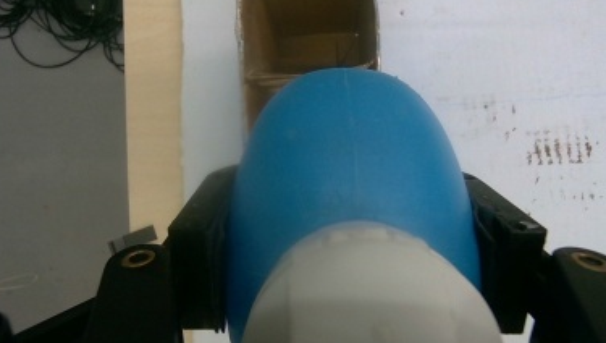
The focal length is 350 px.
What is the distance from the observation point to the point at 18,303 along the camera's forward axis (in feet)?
3.89

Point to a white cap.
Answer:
(372, 295)

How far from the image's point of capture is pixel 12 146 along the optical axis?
3.900ft

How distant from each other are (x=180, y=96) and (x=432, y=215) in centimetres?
43.8

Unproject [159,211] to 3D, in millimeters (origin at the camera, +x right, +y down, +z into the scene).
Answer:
(-190, 52, 463)

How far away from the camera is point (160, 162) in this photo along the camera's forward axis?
0.46 metres

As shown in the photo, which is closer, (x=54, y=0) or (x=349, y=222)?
(x=349, y=222)

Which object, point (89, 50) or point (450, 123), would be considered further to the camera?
point (89, 50)

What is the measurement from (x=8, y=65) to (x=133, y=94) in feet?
3.60

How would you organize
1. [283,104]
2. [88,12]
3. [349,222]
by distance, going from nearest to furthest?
[349,222]
[283,104]
[88,12]

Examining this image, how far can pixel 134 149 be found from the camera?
46.7 centimetres

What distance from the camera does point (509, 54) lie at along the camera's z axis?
1.338 ft

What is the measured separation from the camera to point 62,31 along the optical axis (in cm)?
116.6

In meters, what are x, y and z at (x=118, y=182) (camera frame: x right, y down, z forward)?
(-0.608, 0.035, 1.153)

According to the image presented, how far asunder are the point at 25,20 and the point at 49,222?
694 mm

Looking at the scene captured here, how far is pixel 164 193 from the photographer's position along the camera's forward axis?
0.46 meters

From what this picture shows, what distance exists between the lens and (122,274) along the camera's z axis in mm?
64

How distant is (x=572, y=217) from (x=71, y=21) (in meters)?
1.42
